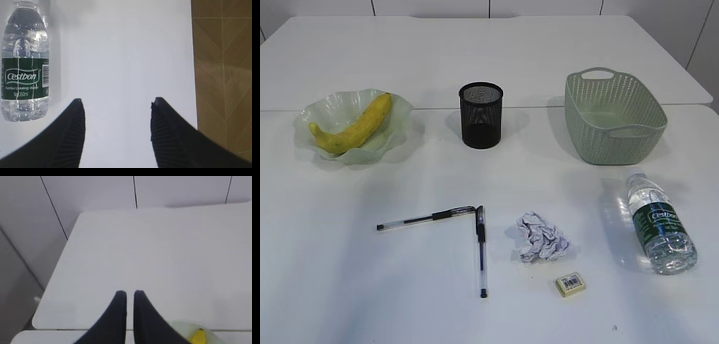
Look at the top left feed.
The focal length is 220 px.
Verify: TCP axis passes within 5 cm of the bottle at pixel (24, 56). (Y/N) N.
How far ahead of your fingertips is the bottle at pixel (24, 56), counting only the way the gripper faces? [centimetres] I'd say 16.2 cm.
